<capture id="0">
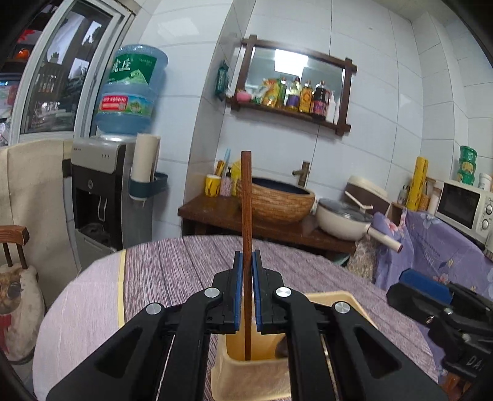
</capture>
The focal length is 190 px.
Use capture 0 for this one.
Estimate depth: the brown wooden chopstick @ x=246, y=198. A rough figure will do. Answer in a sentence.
That's 4 inches.
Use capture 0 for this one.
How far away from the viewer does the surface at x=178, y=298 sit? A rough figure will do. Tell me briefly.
Close to 12 inches.
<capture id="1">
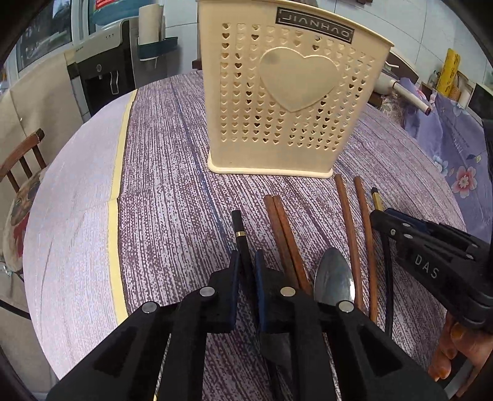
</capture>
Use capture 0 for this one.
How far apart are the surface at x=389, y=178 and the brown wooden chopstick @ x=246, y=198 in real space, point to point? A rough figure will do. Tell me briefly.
approx 55 inches
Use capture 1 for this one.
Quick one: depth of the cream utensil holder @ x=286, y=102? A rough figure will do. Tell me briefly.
Somewhere near 5 inches.
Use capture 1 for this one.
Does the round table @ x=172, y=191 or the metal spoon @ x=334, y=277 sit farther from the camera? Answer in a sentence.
The round table is deeper.
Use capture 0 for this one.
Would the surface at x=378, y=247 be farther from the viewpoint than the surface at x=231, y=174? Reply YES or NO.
NO.
